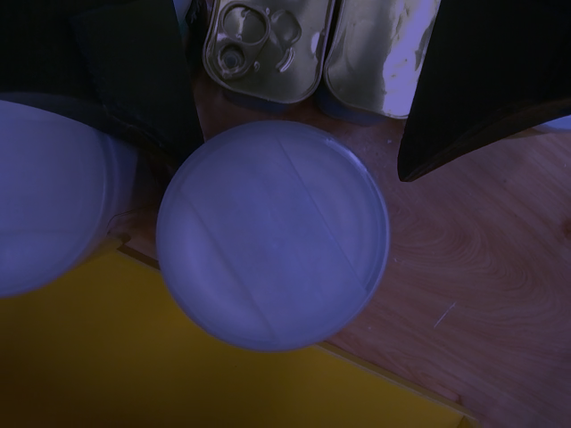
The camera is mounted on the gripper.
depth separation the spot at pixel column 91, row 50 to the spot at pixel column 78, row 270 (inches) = 5.4
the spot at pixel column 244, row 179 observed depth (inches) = 3.6
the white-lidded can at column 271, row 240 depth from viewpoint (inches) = 3.7
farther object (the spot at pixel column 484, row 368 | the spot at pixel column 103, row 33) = spot at pixel column 484, row 368
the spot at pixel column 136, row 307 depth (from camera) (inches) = 8.1
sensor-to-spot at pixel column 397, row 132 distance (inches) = 8.6
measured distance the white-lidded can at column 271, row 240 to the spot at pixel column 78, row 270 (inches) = 6.3
